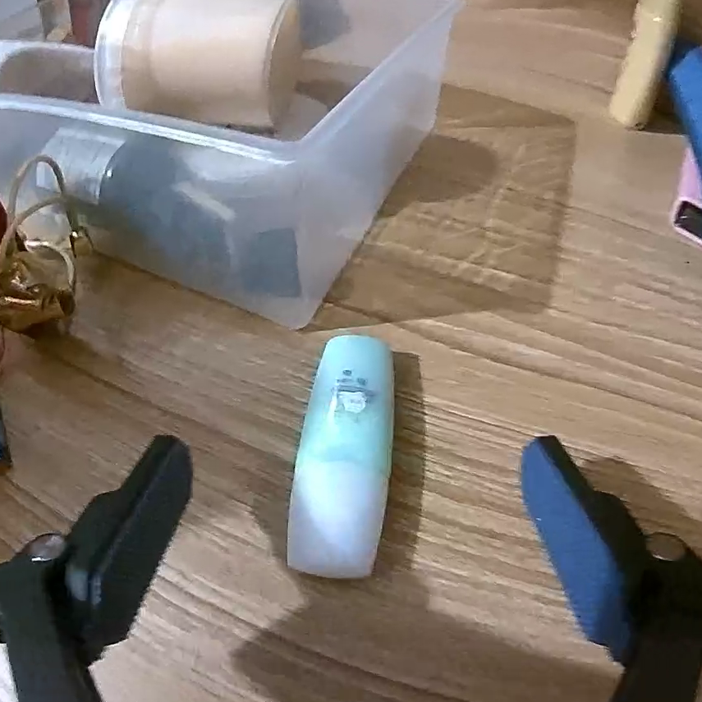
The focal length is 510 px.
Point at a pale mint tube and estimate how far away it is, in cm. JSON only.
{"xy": [344, 459], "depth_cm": 12.7}
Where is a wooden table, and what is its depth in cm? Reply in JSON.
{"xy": [529, 344], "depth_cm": 16.7}
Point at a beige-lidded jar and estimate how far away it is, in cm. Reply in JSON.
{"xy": [200, 52], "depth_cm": 15.0}
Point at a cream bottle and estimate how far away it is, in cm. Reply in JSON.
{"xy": [648, 52], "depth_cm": 23.0}
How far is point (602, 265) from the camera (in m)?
0.19
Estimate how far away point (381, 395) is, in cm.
14.2
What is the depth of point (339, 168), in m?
0.14
